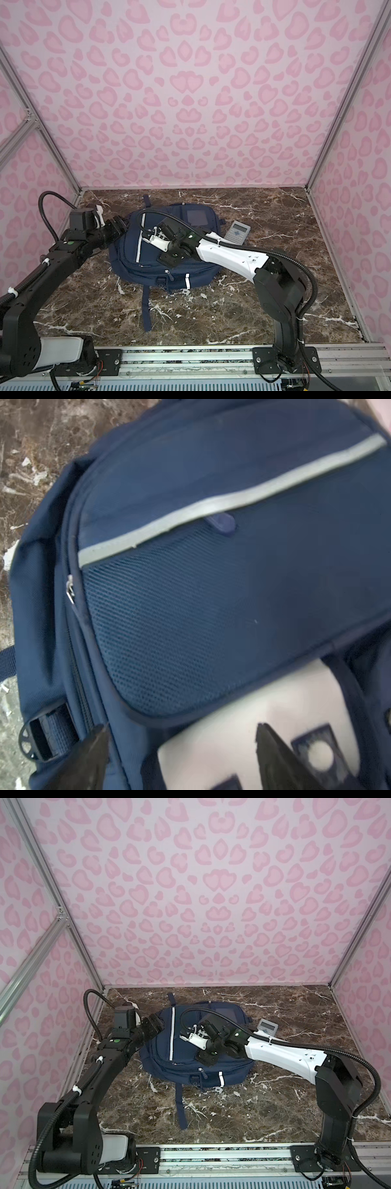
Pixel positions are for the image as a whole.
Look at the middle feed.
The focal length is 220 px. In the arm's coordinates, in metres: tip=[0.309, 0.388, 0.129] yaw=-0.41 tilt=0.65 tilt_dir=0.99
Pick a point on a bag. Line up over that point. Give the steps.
Bag: at (242, 585)
Going straight down, the gripper lands at: (173, 706)
Gap right in the picture ≈ 0.043 m
Gap up in the picture ≈ 0.061 m
Picture right, in the arm's axes = (cos(yaw), sin(yaw)) = (cos(-0.41), sin(-0.41)) = (0.917, -0.399)
Picture up, in the arm's axes = (-sin(yaw), cos(yaw)) = (0.399, 0.917)
Move = gap right * picture right + gap up * picture up = 0.043 * (0.917, -0.399) + 0.061 * (0.399, 0.917) = (0.064, 0.039) m
Target = tip + move = (0.309, 0.388) + (0.064, 0.039) = (0.373, 0.427) m
Length of the move = sqrt(0.064^2 + 0.039^2) = 0.075 m
Lined up before the move (within 0.02 m)? 0.075 >= 0.02, so no
